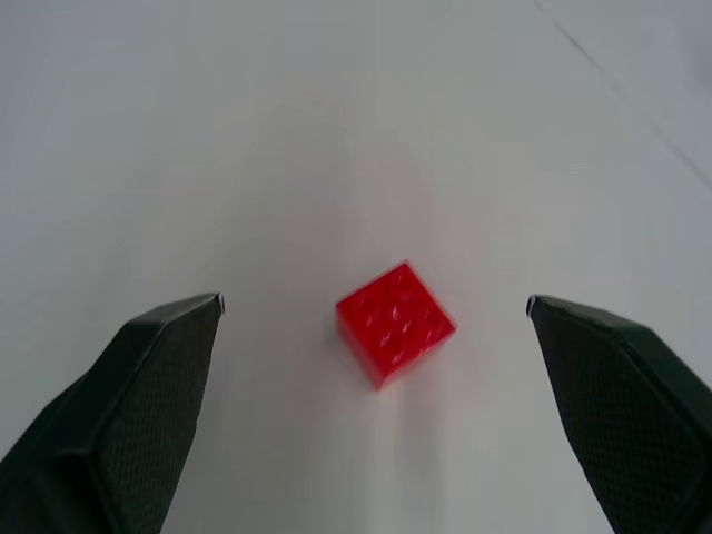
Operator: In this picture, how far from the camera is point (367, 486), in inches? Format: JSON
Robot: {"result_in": 6.1}
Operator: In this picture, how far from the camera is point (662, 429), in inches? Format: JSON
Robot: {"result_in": 2.4}
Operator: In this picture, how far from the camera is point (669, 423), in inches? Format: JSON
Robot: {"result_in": 2.3}
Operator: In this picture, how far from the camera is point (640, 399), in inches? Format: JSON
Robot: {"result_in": 2.5}
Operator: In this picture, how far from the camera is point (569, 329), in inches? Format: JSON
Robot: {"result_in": 3.3}
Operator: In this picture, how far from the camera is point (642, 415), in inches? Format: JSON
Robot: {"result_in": 2.5}
